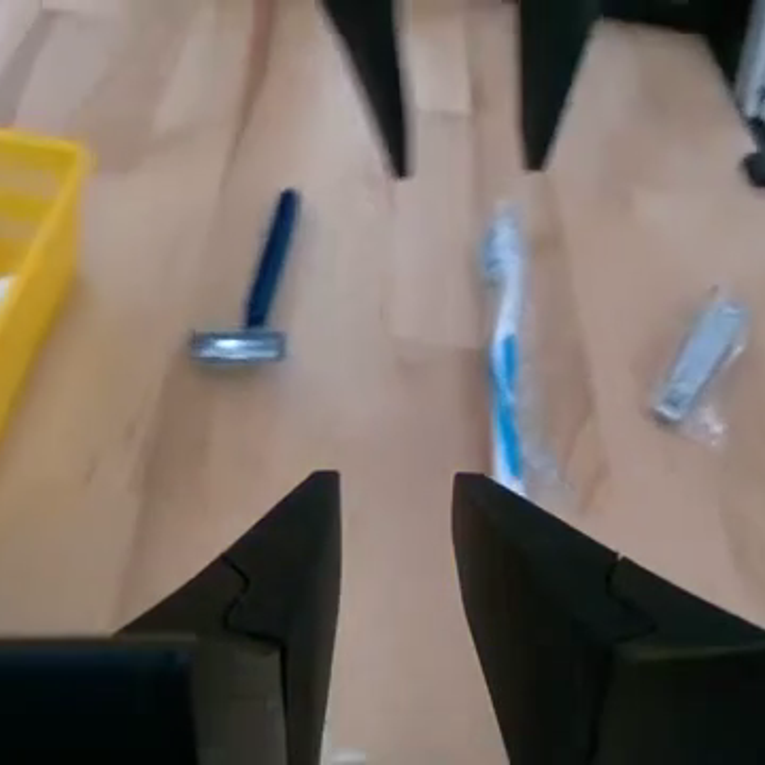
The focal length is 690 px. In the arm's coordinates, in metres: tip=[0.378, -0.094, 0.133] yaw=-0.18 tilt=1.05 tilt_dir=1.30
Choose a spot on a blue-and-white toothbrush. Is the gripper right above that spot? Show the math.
Blue-and-white toothbrush: at (506, 349)
Spot straight below the gripper: (305, 729)
Error right in the picture ≈ 0.082 m
Error up in the picture ≈ 0.151 m
Picture right, in the arm's axes = (cos(yaw), sin(yaw)) = (cos(-0.18), sin(-0.18)) = (0.984, -0.179)
Picture up, in the arm's axes = (-sin(yaw), cos(yaw)) = (0.179, 0.984)
Move = error right * picture right + error up * picture up = 0.082 * (0.984, -0.179) + 0.151 * (0.179, 0.984) = (0.108, 0.134) m
Target = tip + move = (0.378, -0.094) + (0.108, 0.134) = (0.486, 0.040) m
Length of the move = sqrt(0.108^2 + 0.134^2) = 0.172 m
Lined up (within 0.02 m)? 0.172 >= 0.02, so no
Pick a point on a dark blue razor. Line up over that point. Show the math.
Dark blue razor: at (264, 279)
Spot straight below the gripper: (305, 729)
Error right in the picture ≈ -0.026 m
Error up in the picture ≈ 0.182 m
Picture right, in the arm's axes = (cos(yaw), sin(yaw)) = (cos(-0.18), sin(-0.18)) = (0.984, -0.179)
Picture up, in the arm's axes = (-sin(yaw), cos(yaw)) = (0.179, 0.984)
Move = error right * picture right + error up * picture up = -0.026 * (0.984, -0.179) + 0.182 * (0.179, 0.984) = (0.007, 0.184) m
Target = tip + move = (0.378, -0.094) + (0.007, 0.184) = (0.385, 0.090) m
Length of the move = sqrt(0.007^2 + 0.184^2) = 0.184 m
Already lined up (within 0.02 m)? 0.184 >= 0.02, so no
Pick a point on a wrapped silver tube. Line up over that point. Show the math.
Wrapped silver tube: at (698, 355)
Spot straight below the gripper: (305, 729)
Error right in the picture ≈ 0.175 m
Error up in the picture ≈ 0.160 m
Picture right, in the arm's axes = (cos(yaw), sin(yaw)) = (cos(-0.18), sin(-0.18)) = (0.984, -0.179)
Picture up, in the arm's axes = (-sin(yaw), cos(yaw)) = (0.179, 0.984)
Move = error right * picture right + error up * picture up = 0.175 * (0.984, -0.179) + 0.160 * (0.179, 0.984) = (0.201, 0.126) m
Target = tip + move = (0.378, -0.094) + (0.201, 0.126) = (0.579, 0.032) m
Length of the move = sqrt(0.201^2 + 0.126^2) = 0.237 m
Already lined up (within 0.02 m)? 0.237 >= 0.02, so no
